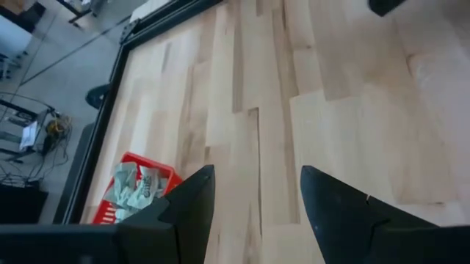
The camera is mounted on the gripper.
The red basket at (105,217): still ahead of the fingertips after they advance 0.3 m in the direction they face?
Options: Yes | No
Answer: No
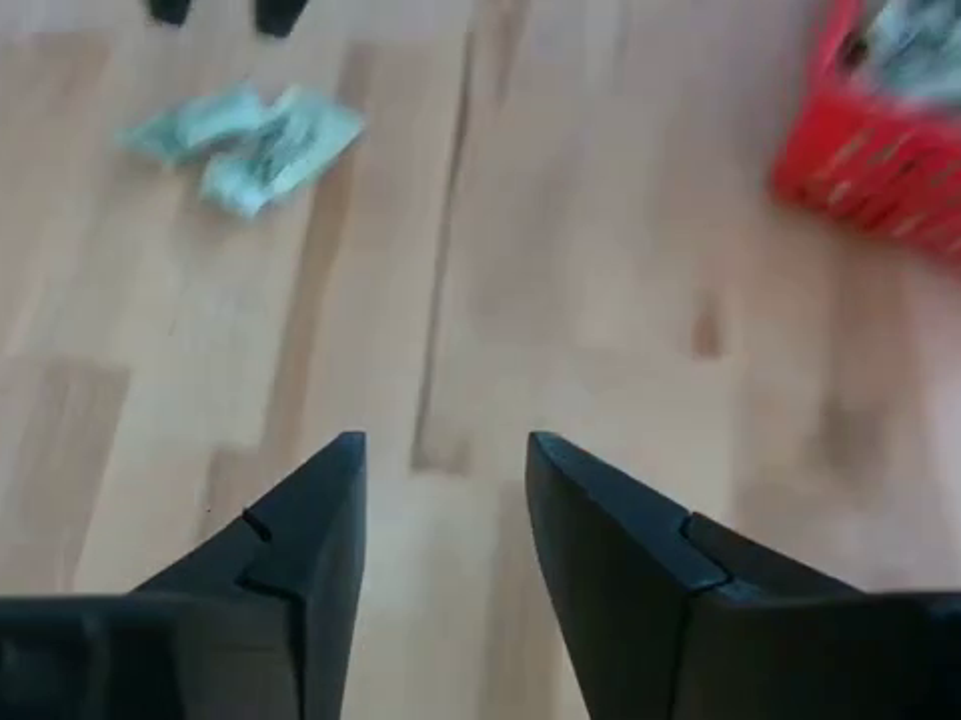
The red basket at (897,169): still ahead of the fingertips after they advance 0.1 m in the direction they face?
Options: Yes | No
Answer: No
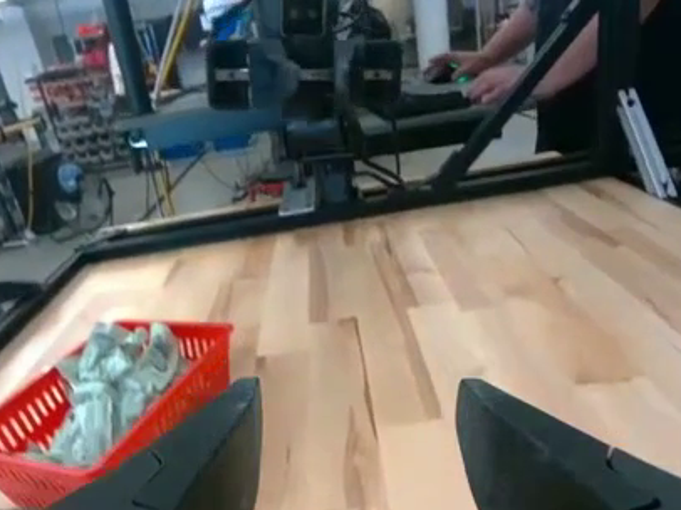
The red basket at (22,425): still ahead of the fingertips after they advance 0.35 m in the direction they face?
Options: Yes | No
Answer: No
